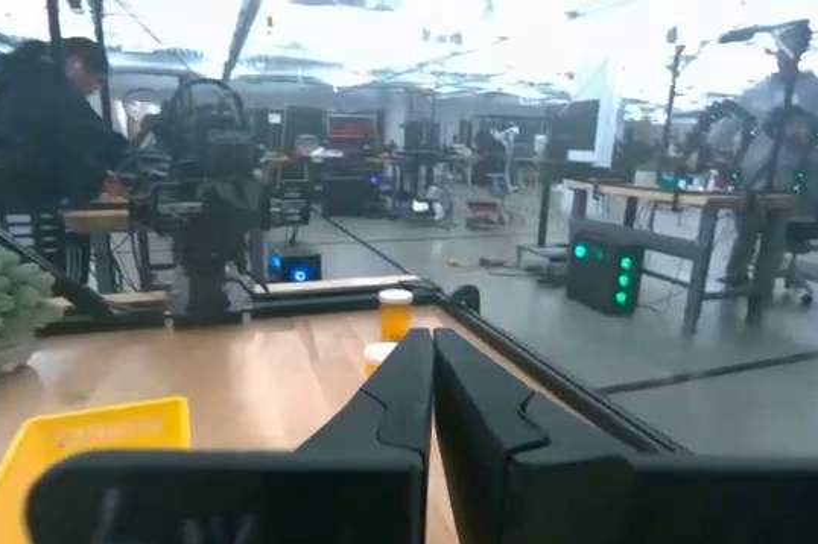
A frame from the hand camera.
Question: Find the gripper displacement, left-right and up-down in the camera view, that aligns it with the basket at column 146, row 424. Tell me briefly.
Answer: Correction is 19.4 centimeters left and 19.3 centimeters down.

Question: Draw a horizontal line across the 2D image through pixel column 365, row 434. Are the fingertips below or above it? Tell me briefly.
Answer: The fingertips appear above pixel column 365, row 434 in the 2D image.

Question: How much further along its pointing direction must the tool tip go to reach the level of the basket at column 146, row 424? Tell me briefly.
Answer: Close to 22.2 centimeters.

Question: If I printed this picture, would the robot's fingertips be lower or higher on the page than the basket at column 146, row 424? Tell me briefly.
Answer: In the picture, the robot's fingertips appear higher than the basket at column 146, row 424.

